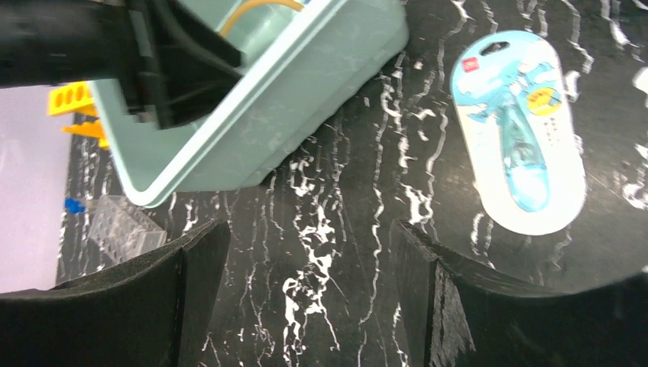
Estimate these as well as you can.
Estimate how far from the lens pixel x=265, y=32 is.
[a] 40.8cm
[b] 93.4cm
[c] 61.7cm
a
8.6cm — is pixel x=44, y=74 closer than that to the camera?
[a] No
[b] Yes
a
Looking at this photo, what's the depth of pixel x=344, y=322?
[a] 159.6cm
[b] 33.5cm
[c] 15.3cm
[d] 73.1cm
b
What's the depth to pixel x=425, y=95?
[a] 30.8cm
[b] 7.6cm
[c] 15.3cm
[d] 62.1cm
a
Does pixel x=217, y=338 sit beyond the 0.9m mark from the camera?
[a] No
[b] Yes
a
